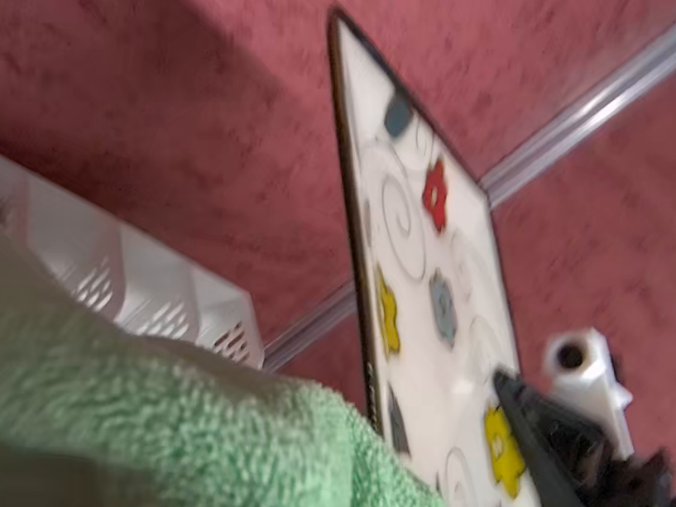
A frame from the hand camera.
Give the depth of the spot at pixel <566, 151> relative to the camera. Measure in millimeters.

849

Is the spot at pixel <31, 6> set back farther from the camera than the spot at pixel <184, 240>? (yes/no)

no

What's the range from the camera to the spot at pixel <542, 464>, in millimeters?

311

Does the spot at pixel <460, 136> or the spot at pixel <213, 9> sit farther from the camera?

spot at pixel <460, 136>

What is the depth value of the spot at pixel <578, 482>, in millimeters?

318

